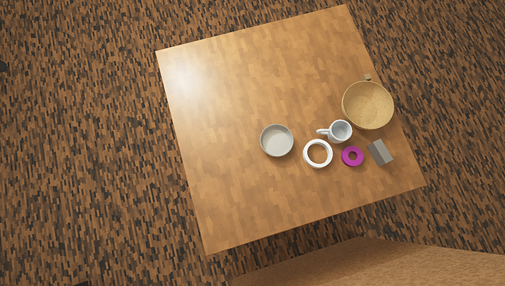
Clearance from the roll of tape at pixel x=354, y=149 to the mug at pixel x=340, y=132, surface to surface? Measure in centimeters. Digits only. 2.2
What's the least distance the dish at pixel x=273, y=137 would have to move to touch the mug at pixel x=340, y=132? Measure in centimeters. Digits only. 8.3
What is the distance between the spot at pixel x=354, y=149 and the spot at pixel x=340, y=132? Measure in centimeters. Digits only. 7.5
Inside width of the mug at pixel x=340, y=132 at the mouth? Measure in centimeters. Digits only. 6.5
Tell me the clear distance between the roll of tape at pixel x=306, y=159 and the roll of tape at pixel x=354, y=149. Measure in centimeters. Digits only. 3.5
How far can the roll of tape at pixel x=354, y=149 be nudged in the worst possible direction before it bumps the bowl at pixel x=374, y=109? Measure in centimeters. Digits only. 6.2
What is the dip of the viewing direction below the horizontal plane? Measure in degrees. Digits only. 75
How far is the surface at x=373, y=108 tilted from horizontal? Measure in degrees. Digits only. 1
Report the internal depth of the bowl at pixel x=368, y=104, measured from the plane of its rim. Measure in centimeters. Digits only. 5.6
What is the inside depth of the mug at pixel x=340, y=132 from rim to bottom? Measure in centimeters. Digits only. 5.2
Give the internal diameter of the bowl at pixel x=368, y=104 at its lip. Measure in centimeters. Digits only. 17.3
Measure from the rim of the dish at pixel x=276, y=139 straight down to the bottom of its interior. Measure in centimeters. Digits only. 2.7
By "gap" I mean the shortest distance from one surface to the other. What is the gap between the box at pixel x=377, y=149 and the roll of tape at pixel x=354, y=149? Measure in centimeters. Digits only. 3.1
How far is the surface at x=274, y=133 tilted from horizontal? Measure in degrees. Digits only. 0
